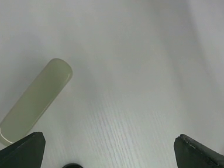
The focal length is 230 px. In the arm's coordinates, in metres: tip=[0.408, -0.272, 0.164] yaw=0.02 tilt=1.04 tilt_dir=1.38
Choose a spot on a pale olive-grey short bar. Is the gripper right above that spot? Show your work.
Pale olive-grey short bar: at (35, 102)
Where the gripper would land: (70, 141)
Gap right in the image ~ -0.044 m
Gap up in the image ~ 0.039 m
Image right, in the arm's axes = (cos(yaw), sin(yaw)) = (cos(0.02), sin(0.02)) = (1.000, 0.020)
Image up, in the arm's axes = (-sin(yaw), cos(yaw)) = (-0.020, 1.000)
Move = gap right * image right + gap up * image up = -0.044 * (1.000, 0.020) + 0.039 * (-0.020, 1.000) = (-0.045, 0.038) m
Target = tip + move = (0.408, -0.272) + (-0.045, 0.038) = (0.363, -0.234) m
Length of the move = sqrt((-0.045)**2 + 0.038**2) = 0.059 m
Lined up (within 0.02 m)? 0.059 >= 0.02, so no
